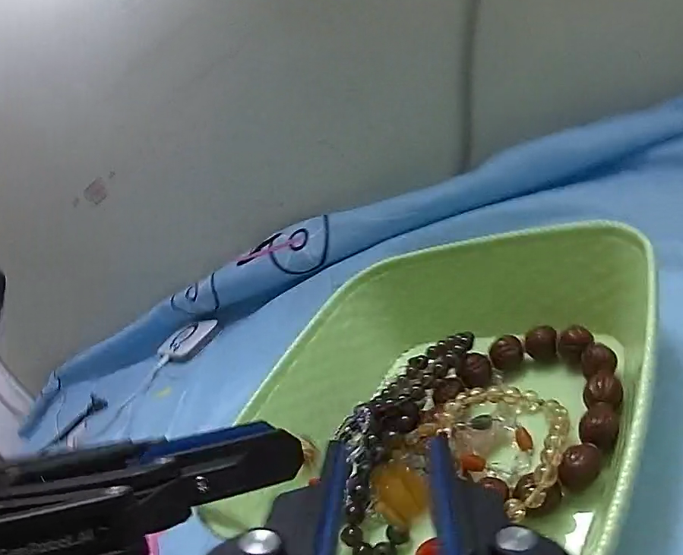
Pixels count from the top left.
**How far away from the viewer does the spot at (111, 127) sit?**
It's roughly 43.8 centimetres from the lens.

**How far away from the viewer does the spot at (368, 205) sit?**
It's roughly 42.8 centimetres from the lens.

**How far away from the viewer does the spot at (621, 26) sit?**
It's roughly 28.1 centimetres from the lens.

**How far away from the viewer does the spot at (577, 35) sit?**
It's roughly 29.8 centimetres from the lens.

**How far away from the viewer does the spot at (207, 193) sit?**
It's roughly 46.1 centimetres from the lens.

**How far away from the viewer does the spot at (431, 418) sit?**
It's roughly 18.6 centimetres from the lens.

